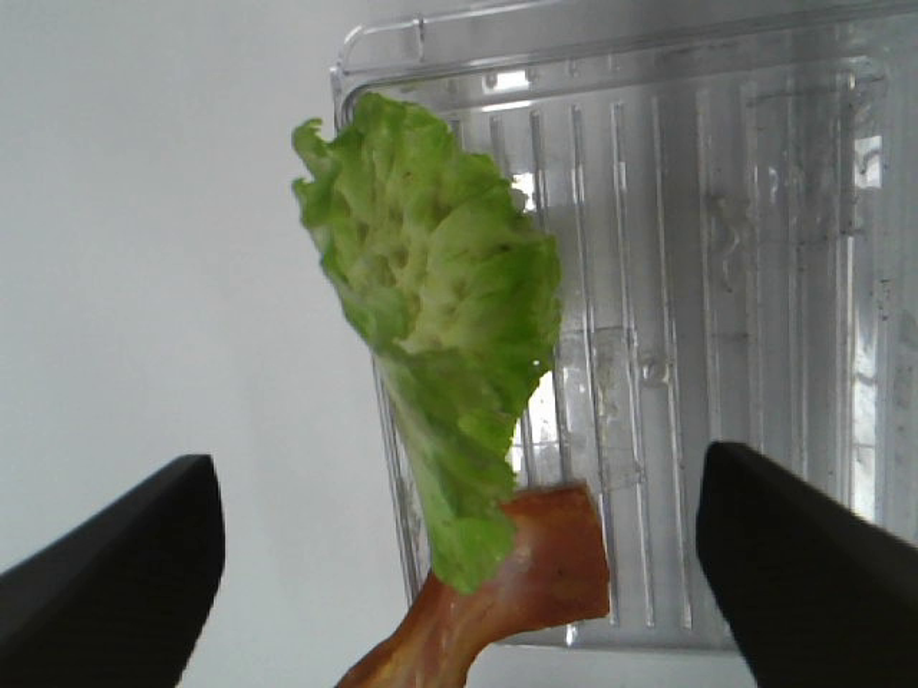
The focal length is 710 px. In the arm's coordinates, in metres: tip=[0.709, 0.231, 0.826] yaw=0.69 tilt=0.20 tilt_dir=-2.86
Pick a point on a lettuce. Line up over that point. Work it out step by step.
Lettuce: pixel (445, 275)
Going straight down, the gripper lands at: (465, 468)
Gap right in the image ≈ -0.016 m
Gap up in the image ≈ 0.022 m
Image right, in the arm's axes = (cos(yaw), sin(yaw)) = (cos(0.69), sin(0.69)) = (0.771, 0.637)
Image up, in the arm's axes = (-sin(yaw), cos(yaw)) = (-0.637, 0.771)
Move = gap right × image right + gap up × image up = -0.016 × (0.771, 0.637) + 0.022 × (-0.637, 0.771) = (-0.026, 0.007) m
Goal = tip + move = (0.709, 0.231) + (-0.026, 0.007) = (0.683, 0.238) m
Distance to move = √((-0.026)² + 0.007²) = 0.027 m
Lined up before the move (within 0.02 m)? 0.027 ≥ 0.02, so no
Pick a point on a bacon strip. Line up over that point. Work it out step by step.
Bacon strip: pixel (552, 581)
Going straight down, the gripper lands at: (465, 468)
Gap right in the image ≈ 0.019 m
Gap up in the image ≈ -0.075 m
Image right, in the arm's axes = (cos(yaw), sin(yaw)) = (cos(0.69), sin(0.69)) = (0.771, 0.637)
Image up, in the arm's axes = (-sin(yaw), cos(yaw)) = (-0.637, 0.771)
Move = gap right × image right + gap up × image up = 0.019 × (0.771, 0.637) + (-0.075) × (-0.637, 0.771) = (0.062, -0.046) m
Goal = tip + move = (0.709, 0.231) + (0.062, -0.046) = (0.771, 0.185) m
Distance to move = √(0.062² + (-0.046)²) = 0.077 m
Lined up before the move (within 0.02 m)? 0.077 ≥ 0.02, so no
